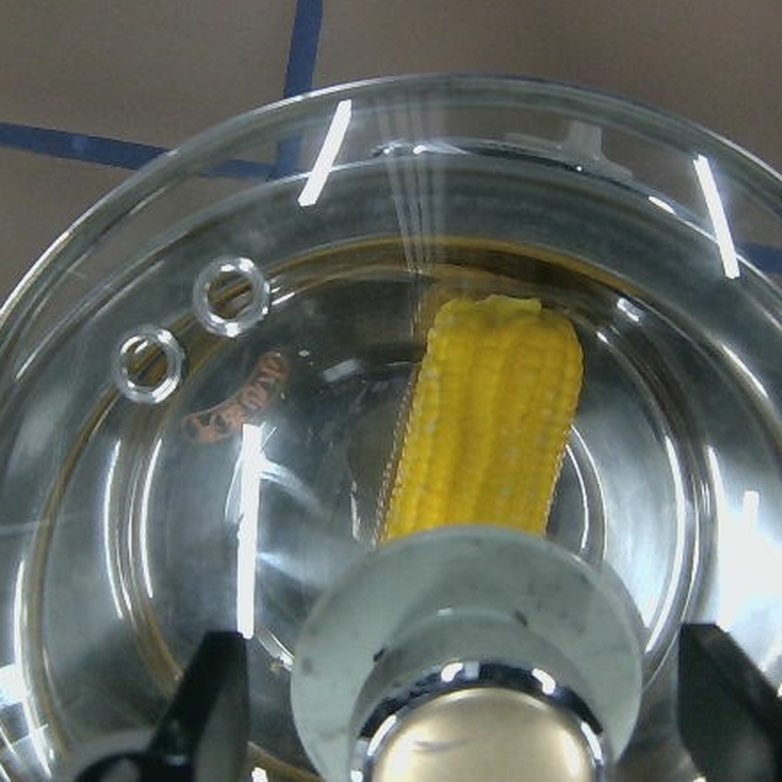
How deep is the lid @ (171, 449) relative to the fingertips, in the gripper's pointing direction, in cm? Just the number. 9.5
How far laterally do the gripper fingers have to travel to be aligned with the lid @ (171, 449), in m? 0.083 to the left
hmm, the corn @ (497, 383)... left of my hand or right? right
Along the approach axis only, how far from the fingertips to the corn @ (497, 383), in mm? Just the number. 80
